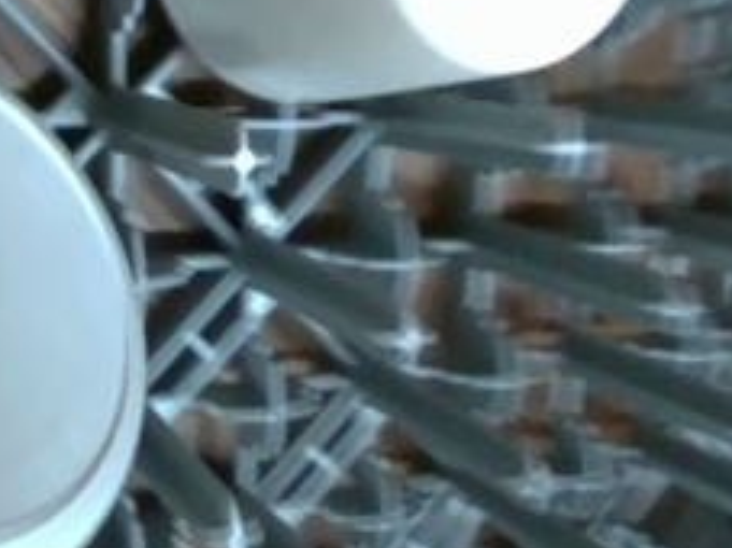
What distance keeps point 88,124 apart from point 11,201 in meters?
0.083

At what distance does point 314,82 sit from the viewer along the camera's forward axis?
210 millimetres

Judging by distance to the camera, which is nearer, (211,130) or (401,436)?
(211,130)

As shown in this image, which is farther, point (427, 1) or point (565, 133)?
point (565, 133)

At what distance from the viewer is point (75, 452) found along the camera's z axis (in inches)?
6.74

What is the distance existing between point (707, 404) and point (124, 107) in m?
0.177

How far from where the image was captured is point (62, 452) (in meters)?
0.170

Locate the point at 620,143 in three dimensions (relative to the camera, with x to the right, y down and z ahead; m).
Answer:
(0.073, -0.038, 0.310)

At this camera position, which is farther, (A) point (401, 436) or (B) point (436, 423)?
(A) point (401, 436)

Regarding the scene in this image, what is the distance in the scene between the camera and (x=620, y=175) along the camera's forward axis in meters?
0.345

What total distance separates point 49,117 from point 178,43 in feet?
0.117

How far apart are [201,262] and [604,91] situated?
0.138 metres

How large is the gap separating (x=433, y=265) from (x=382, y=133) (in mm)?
49

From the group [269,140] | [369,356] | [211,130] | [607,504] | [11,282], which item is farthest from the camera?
[607,504]

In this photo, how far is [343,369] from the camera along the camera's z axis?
0.974 ft

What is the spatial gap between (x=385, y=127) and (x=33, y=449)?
0.460ft

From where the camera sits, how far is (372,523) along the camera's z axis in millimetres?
301

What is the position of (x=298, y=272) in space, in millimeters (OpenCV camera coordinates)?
(-16, 0, 246)

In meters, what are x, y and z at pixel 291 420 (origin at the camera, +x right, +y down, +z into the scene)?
(-0.021, 0.041, 0.295)

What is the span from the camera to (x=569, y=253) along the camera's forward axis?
278mm

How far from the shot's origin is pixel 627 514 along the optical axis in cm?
37.0

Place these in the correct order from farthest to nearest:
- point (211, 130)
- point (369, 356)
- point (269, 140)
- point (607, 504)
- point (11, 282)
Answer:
1. point (607, 504)
2. point (369, 356)
3. point (269, 140)
4. point (211, 130)
5. point (11, 282)

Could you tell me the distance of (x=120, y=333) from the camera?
0.597 feet
